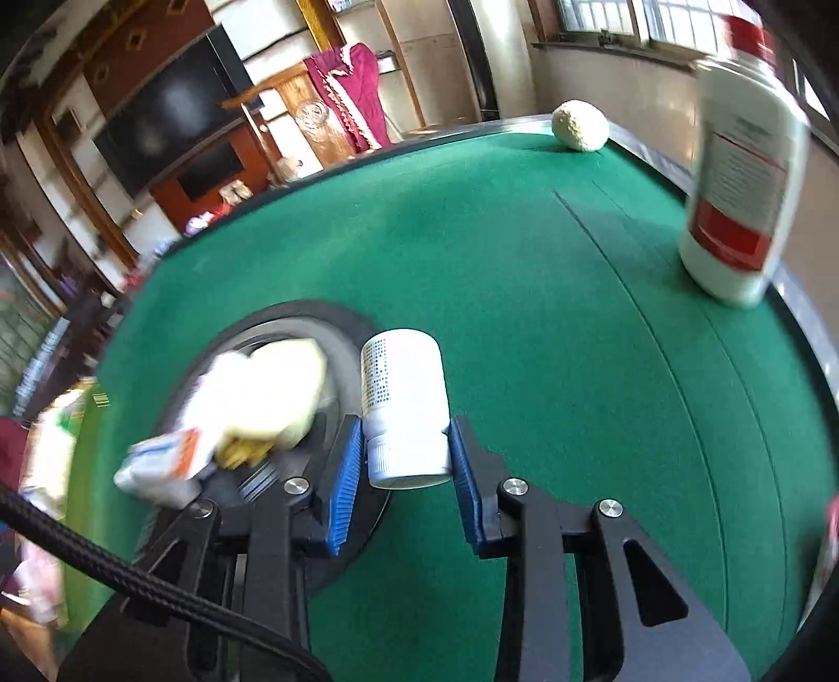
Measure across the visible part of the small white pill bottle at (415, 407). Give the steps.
Real span ≈ 3.1 cm
Endpoints: (362, 412), (448, 405)
Span in pixels = √((448 − 362)² + (412 − 405)²) = 86 px
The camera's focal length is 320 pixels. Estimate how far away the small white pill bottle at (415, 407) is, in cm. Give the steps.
Distance from the camera = focal length × real span / span in pixels = 320 × 3.1 / 86 = 11.5 cm
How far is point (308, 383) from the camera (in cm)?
16.8
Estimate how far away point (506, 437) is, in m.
0.139
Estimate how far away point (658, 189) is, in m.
0.205
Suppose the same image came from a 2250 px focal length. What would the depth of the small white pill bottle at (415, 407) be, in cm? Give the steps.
Distance from the camera = focal length × real span / span in pixels = 2250 × 3.1 / 86 = 81.1 cm
